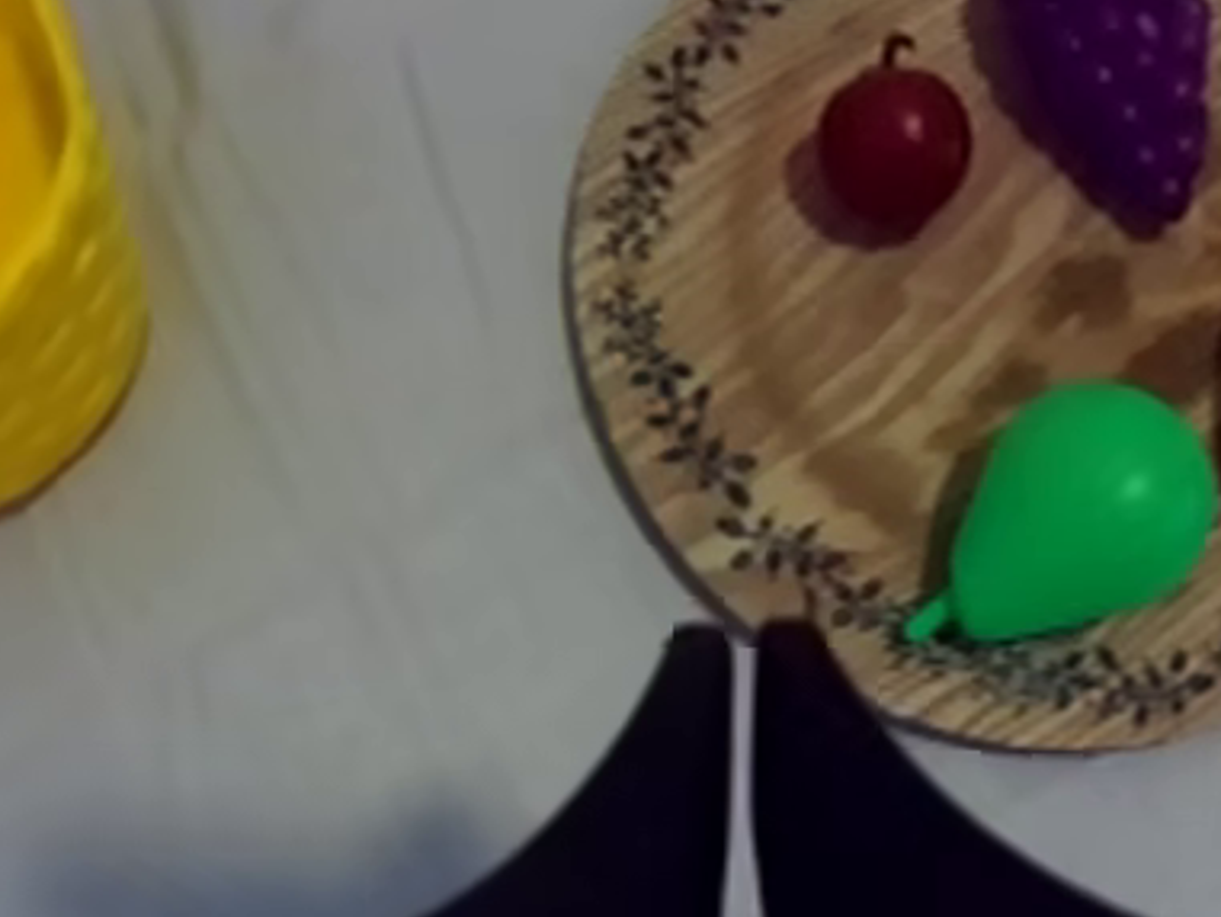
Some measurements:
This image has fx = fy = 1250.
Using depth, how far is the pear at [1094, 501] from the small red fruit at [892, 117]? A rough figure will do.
Estimated: 14 centimetres.
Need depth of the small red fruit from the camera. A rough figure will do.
38 centimetres, roughly.
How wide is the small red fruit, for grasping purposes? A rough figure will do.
Close to 5 centimetres.
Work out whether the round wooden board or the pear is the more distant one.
Farther: the round wooden board
